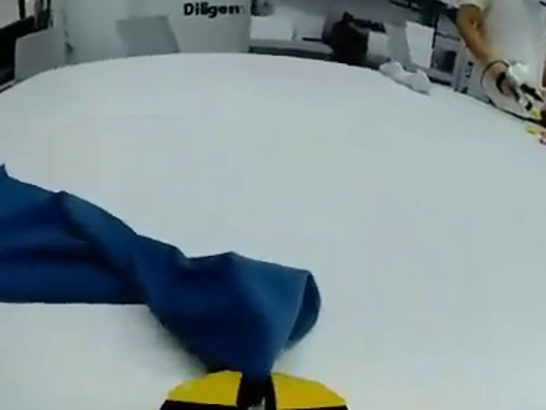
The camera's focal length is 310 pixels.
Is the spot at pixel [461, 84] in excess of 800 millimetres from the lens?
yes
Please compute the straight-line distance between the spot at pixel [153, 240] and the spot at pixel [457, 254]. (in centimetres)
21.6
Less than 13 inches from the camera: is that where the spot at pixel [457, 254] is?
yes
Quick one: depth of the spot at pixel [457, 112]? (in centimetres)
60.8
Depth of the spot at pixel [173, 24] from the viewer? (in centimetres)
216.8
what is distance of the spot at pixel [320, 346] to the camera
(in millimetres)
141
